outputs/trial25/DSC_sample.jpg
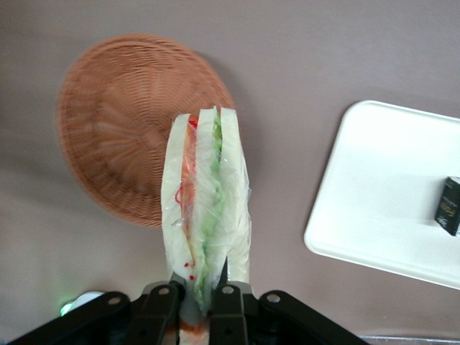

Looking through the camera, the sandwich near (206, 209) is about 5.3 in away.
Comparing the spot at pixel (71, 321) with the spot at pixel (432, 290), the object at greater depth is the spot at pixel (432, 290).
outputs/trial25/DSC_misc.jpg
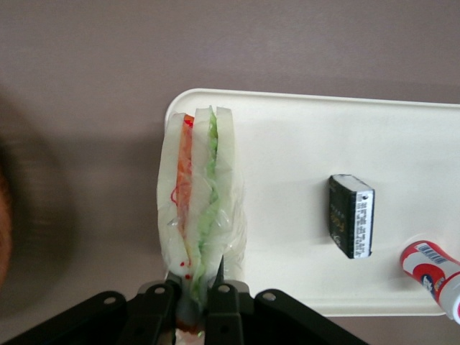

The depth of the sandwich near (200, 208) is 5.2 in.
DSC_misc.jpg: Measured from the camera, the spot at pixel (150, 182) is 11.9 in away.
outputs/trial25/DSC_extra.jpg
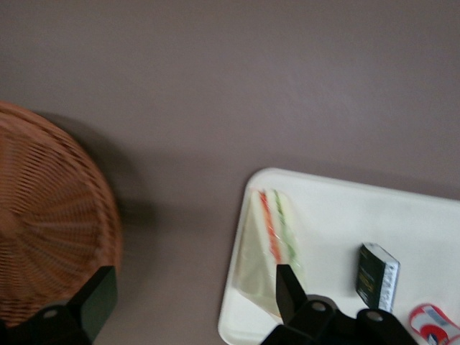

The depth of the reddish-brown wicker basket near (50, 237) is 13.6 in.
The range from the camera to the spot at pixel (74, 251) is 13.8 in.
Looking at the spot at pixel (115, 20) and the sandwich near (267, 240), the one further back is the sandwich near (267, 240).
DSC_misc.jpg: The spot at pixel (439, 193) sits 12.7 in from the camera.
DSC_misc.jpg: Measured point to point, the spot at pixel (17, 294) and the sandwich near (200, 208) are 13.1 in apart.
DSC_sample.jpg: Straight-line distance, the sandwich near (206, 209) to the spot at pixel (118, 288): 22.5 in.
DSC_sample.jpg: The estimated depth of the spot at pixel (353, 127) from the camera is 16.2 in.
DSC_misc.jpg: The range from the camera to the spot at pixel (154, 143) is 11.4 in.
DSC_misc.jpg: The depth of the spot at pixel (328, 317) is 14.4 in.
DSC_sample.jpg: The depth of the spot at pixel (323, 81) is 15.9 in.
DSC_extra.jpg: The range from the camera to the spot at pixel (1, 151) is 12.7 in.
